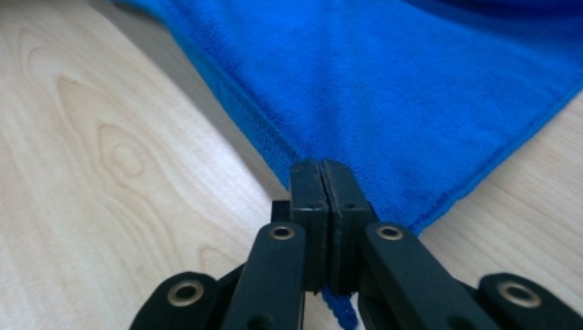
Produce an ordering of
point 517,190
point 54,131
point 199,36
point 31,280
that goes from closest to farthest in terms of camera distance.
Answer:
point 31,280 → point 517,190 → point 54,131 → point 199,36

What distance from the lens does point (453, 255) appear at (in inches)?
5.15

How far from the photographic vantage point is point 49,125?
0.561ft

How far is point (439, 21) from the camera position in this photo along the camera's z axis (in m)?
0.208

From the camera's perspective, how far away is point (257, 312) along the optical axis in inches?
1.88

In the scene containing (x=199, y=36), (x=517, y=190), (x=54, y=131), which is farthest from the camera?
(x=199, y=36)

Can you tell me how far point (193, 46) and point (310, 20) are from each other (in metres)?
0.081

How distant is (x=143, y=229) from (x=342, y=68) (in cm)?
13.9

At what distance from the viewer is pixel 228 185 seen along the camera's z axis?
0.490ft

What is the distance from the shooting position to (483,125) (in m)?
0.165

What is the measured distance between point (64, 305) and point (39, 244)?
0.033 m

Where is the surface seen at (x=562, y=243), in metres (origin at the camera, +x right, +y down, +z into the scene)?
(0.120, 0.035, 0.133)

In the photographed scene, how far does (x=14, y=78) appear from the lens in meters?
0.193

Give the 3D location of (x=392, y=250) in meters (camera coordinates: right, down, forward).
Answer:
(0.021, 0.018, 0.063)

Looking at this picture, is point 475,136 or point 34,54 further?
point 34,54

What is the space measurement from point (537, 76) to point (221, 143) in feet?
0.640

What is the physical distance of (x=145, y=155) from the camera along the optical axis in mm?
159

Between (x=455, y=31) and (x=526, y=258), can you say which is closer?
(x=526, y=258)

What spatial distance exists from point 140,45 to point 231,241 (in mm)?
161

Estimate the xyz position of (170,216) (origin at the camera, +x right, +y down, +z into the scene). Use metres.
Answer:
(-0.057, 0.024, 0.141)

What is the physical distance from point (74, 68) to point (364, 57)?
18.9 centimetres

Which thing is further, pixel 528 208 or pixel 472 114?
pixel 472 114

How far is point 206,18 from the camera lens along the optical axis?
7.93 inches
